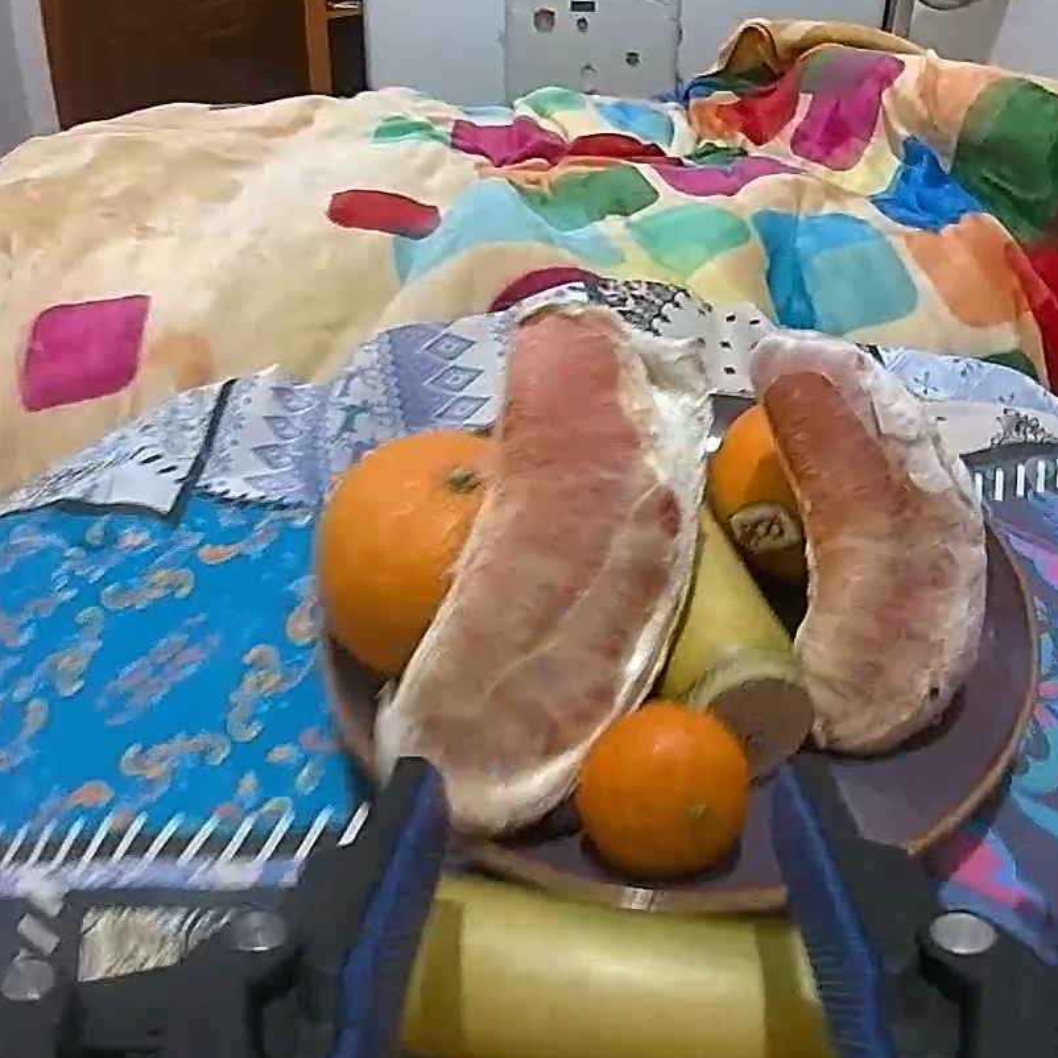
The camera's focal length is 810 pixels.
* **the small orange at (x=665, y=777) camera depth (m):** 0.147
* **the small orange at (x=665, y=777) aperture needed (m):** 0.032
* **depth of the colourful quilt at (x=211, y=289) (m):** 0.436
